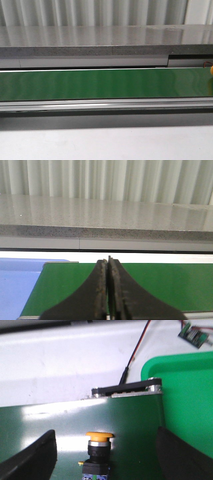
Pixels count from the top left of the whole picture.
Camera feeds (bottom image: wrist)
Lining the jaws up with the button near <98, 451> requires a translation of 1.2cm to the left and 7.6cm down.
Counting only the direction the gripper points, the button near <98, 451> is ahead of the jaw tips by 8.2cm.
